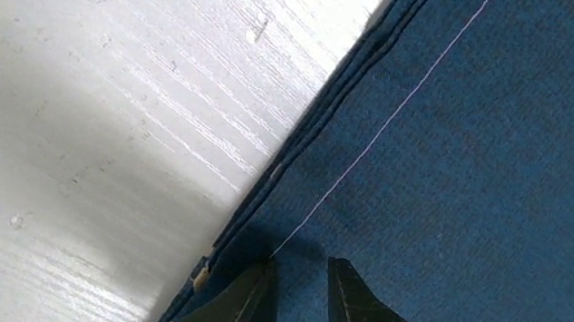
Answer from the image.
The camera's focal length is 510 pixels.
Q1. What forward advance puts the fingertips level with the fabric at pixel (x=539, y=204) (inches)?
A1. 1.1 inches

Q2. Does the fabric at pixel (x=539, y=204) lie left or right of the jaws?
[A] right [B] left
A2. [A]

